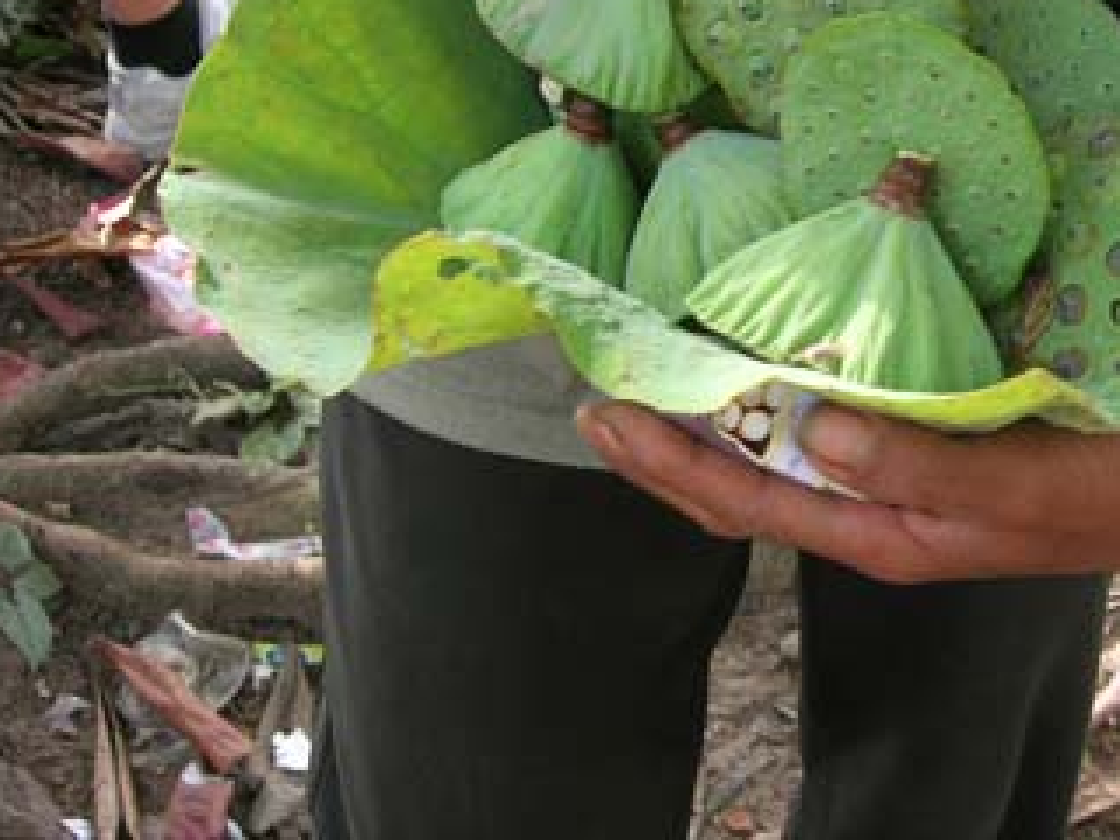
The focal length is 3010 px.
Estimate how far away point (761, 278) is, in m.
1.04
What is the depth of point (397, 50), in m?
1.14
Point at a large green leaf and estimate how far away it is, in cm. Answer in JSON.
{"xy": [442, 99], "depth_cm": 115.8}
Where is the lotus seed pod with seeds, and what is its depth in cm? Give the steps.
Location: (859, 295)
Edges: (708, 274), (978, 309)
Span in pixels = √((978 − 708)² + (309 − 274)²) = 272 px
Physical span ≈ 9.4 cm
Depth = focal length × physical span ÷ span in pixels = 3010 × 9.4 ÷ 272 = 104.0 cm
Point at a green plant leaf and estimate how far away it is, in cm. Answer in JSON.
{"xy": [726, 372], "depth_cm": 99.0}
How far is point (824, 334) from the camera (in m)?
1.03
